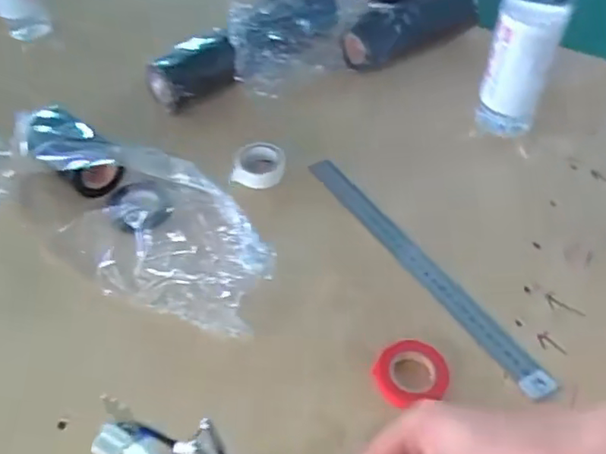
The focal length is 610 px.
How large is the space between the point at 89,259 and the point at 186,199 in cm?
11.3

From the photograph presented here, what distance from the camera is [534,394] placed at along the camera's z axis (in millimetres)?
482

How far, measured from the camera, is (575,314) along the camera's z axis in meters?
0.530

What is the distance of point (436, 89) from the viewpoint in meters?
0.840

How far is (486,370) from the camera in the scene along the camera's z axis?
0.498m

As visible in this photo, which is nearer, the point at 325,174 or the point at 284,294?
the point at 284,294

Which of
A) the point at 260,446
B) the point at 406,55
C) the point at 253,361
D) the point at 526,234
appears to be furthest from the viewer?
the point at 406,55

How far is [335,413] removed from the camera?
0.475 m

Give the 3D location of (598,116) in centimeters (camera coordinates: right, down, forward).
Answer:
(36.1, -13.5, 73.9)

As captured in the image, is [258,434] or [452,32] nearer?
[258,434]

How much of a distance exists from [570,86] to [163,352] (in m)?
0.577

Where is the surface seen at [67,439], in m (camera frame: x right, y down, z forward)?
(-0.179, 0.162, 0.462)

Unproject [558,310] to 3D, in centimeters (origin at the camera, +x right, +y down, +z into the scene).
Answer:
(22.4, 7.3, 53.1)

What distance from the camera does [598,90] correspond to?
0.757 metres

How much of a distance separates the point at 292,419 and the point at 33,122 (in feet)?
1.312

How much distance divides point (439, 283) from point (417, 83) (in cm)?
36.9

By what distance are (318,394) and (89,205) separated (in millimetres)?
322

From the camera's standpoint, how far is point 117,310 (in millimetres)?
527

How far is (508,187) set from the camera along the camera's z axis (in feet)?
2.050

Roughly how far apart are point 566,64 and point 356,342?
469mm

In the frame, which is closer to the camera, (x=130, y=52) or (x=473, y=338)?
(x=473, y=338)

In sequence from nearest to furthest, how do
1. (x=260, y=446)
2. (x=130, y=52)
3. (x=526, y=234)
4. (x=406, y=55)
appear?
(x=260, y=446) → (x=526, y=234) → (x=406, y=55) → (x=130, y=52)

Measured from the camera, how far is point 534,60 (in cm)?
61.5
